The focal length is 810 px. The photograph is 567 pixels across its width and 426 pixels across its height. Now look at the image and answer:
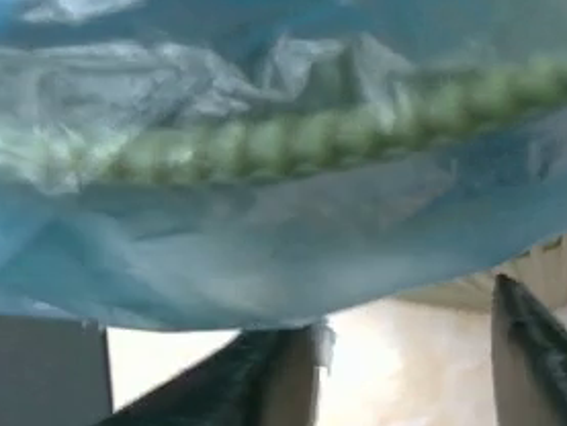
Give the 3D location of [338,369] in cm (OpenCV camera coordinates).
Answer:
(2.5, 6.9, 35.5)

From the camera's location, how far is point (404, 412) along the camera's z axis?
0.341 m

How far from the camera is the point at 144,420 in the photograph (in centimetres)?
8.8

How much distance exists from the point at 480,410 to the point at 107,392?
6.75 inches

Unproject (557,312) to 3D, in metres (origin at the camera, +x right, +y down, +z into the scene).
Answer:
(0.115, 0.042, 0.327)

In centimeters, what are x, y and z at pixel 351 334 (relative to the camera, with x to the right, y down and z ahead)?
(3.0, 5.4, 35.7)

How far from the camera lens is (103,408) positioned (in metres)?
0.387

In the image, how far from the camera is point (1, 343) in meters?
0.410

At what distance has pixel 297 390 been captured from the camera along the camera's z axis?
0.390ft

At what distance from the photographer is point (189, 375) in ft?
0.331

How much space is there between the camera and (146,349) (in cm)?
38.9

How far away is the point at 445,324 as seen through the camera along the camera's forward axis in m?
0.343

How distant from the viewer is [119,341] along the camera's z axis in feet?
1.293
